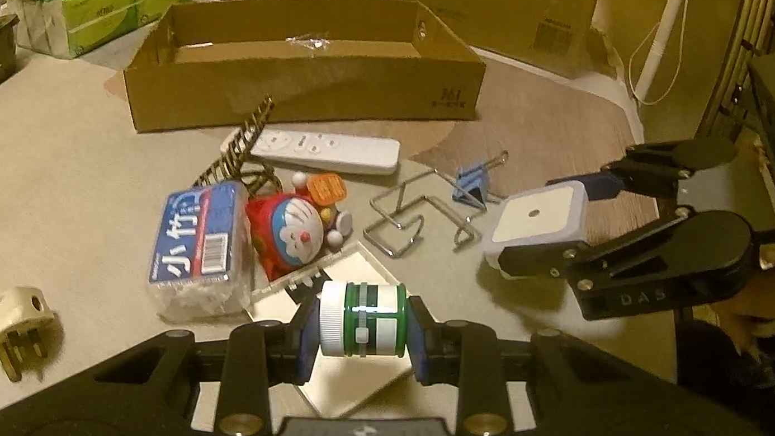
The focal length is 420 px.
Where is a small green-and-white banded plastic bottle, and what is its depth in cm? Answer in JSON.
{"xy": [362, 319], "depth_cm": 13.3}
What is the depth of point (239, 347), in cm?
8.8
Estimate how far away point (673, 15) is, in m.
0.72
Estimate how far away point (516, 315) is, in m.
0.25
